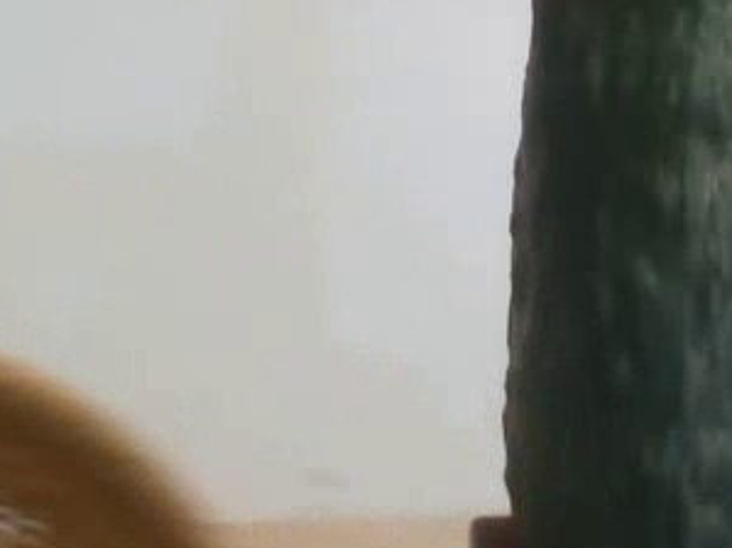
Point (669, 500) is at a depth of 13 centimetres.
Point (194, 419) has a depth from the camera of 47 centimetres.
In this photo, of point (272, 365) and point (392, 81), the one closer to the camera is point (272, 365).
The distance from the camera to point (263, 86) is 57 centimetres.
